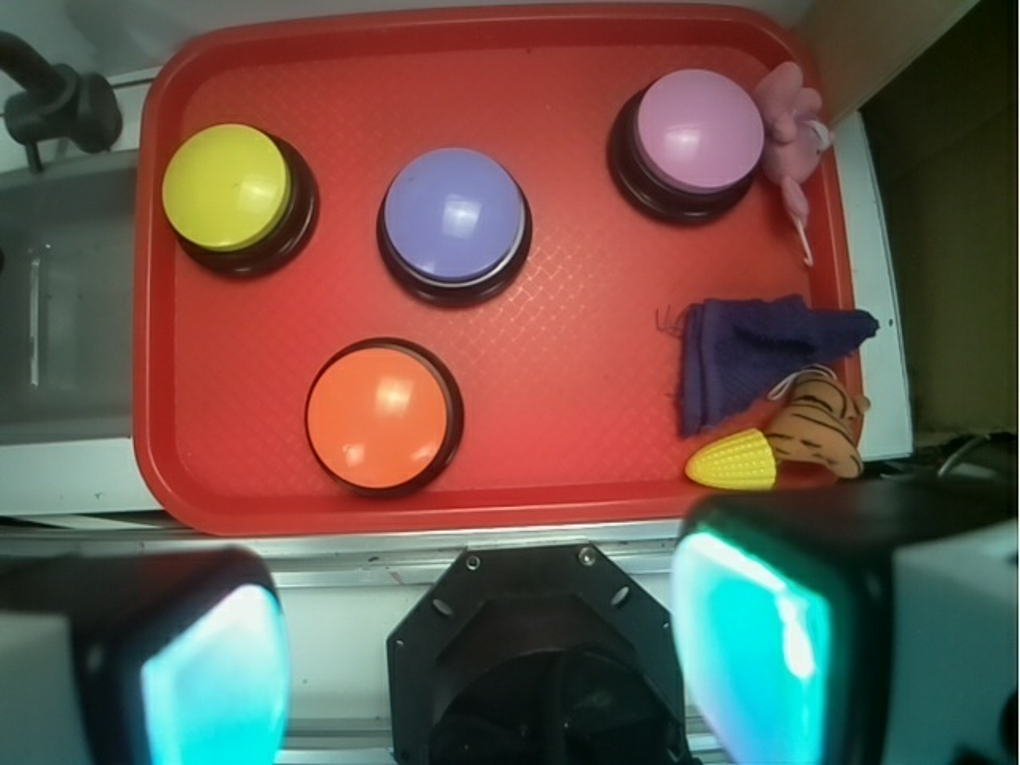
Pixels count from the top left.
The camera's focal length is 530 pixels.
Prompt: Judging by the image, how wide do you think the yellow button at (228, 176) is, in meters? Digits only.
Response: 0.069

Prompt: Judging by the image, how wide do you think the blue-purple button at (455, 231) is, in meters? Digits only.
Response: 0.076

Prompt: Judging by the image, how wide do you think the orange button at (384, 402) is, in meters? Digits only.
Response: 0.076

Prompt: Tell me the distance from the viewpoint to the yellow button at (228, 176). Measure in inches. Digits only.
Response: 10.5

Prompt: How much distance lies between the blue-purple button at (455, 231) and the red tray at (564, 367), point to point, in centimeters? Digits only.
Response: 9.5

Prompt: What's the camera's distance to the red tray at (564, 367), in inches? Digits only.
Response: 11.7

